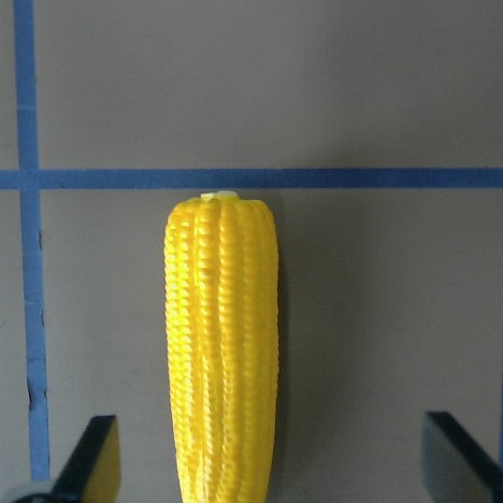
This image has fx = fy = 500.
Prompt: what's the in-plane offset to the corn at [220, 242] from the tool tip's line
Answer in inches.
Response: 0.6 inches left, 2.2 inches up

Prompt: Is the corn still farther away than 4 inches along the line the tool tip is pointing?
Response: Nope

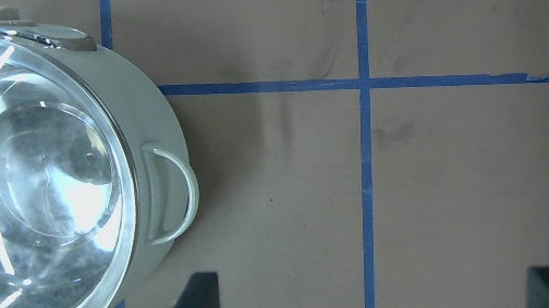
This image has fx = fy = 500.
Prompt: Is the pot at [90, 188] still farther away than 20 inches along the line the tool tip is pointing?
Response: Nope

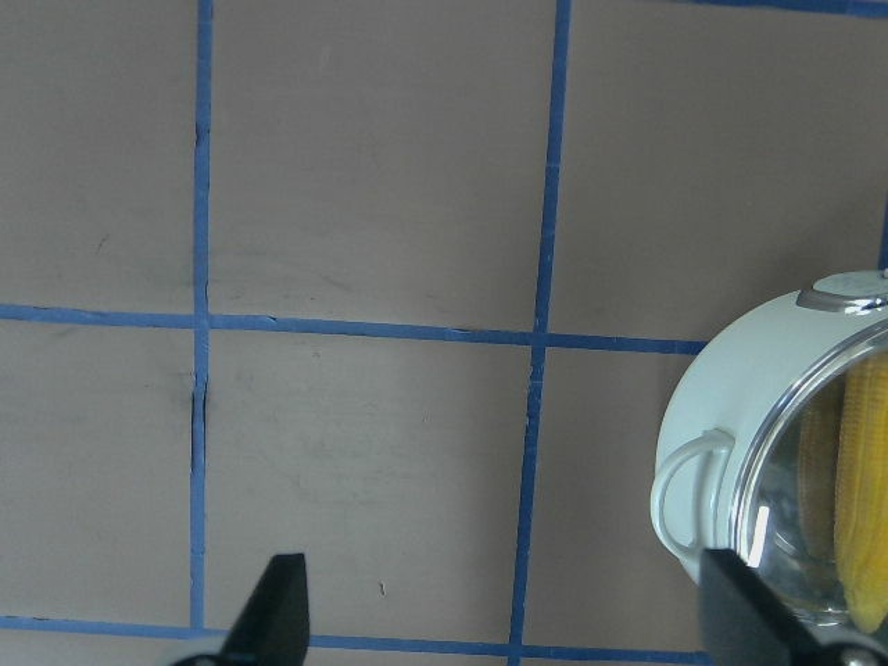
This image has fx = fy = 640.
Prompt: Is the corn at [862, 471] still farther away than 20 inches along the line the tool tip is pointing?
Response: Nope

